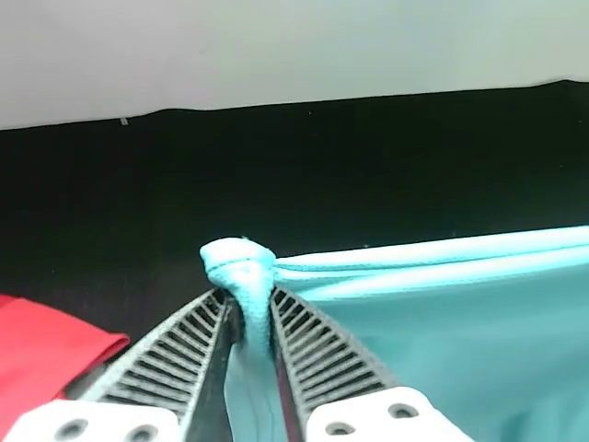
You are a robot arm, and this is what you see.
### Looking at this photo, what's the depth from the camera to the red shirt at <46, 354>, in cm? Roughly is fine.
approximately 26 centimeters

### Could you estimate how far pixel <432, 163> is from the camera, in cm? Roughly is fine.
approximately 40 centimeters

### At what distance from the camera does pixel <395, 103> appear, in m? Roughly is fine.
approximately 0.44 meters

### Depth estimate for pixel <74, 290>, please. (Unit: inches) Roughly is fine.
approximately 14 inches

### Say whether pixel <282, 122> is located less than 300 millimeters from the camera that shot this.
no

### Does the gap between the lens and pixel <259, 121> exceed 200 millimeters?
yes

